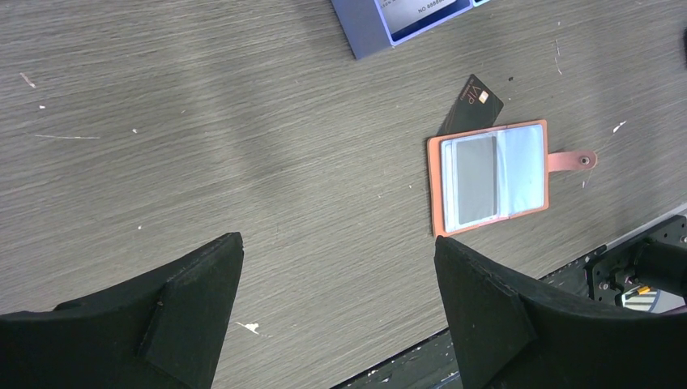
If this photo were rotated a quarter turn clockwise, which part would the small salmon-tan leather-look card holder located at x=492, y=164 end up in, top or bottom? bottom
If this photo were rotated a quarter turn anticlockwise, which part would the small salmon-tan leather-look card holder located at x=492, y=164 end up in, top or bottom? top
Pulling the dark credit card located at x=478, y=105 toward the side edge of the photo it's closest to: left or right? right
